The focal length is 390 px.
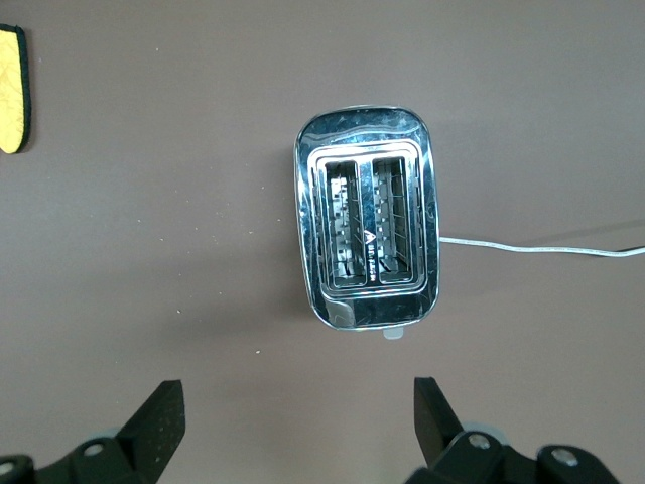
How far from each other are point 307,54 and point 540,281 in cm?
50.5

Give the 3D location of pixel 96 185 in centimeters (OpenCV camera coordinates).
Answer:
(-35.5, -9.1, 60.1)

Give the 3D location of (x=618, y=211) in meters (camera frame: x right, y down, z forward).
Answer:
(0.459, -0.051, 0.604)

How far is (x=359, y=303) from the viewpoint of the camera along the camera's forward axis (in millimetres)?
437

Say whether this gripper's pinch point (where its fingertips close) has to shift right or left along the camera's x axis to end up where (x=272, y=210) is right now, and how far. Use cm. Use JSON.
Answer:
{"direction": "left", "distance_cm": 7.0}

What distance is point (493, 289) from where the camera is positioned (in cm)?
62.1

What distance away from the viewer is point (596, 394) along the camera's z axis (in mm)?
643

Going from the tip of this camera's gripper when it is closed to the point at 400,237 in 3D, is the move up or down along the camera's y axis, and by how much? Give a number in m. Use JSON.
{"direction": "up", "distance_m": 0.067}

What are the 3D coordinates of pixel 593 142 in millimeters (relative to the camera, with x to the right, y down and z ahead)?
(410, -154, 591)

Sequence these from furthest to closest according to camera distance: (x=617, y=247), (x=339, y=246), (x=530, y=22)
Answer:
(x=617, y=247)
(x=530, y=22)
(x=339, y=246)

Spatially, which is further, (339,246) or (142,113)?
(142,113)

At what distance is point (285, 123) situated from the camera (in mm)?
589

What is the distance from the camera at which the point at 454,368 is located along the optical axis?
2.095 feet

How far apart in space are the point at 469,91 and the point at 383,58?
0.14 meters

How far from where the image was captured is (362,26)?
572 millimetres

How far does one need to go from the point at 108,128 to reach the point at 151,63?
11.9 centimetres

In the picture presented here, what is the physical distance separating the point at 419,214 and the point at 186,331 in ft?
1.39

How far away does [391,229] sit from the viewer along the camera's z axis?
1.628 ft

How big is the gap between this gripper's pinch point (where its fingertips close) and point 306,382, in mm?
507

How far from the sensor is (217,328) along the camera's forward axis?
0.63 m

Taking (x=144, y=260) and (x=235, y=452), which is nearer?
(x=144, y=260)

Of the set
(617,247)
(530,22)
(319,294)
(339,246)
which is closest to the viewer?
(319,294)

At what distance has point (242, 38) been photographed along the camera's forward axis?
57.4 centimetres

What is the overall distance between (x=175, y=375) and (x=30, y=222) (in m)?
0.33

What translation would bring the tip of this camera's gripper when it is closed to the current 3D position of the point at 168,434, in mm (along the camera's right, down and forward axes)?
(-47, 10, -22)

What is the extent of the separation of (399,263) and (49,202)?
544 mm

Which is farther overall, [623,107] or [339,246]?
[623,107]
